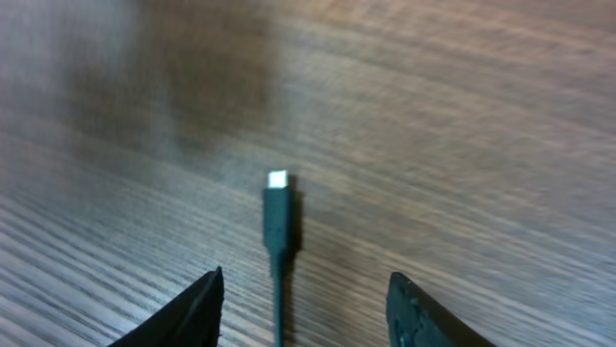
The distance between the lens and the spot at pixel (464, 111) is 11 centimeters.
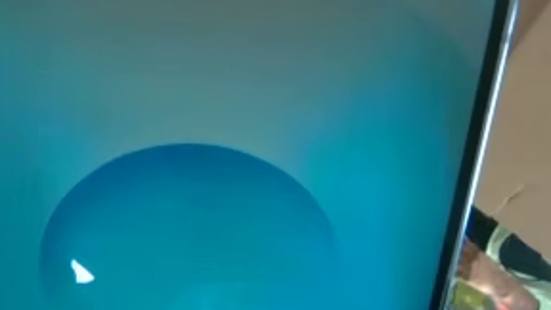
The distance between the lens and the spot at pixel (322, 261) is 9 centimeters.
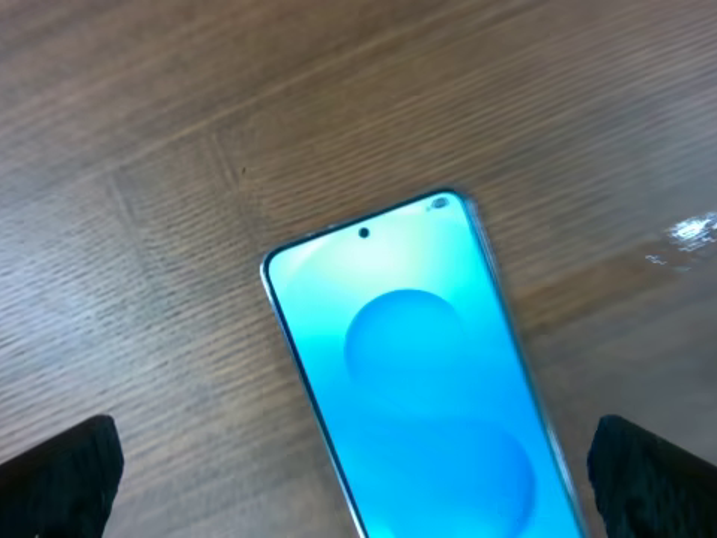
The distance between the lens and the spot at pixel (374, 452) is 16 centimeters.
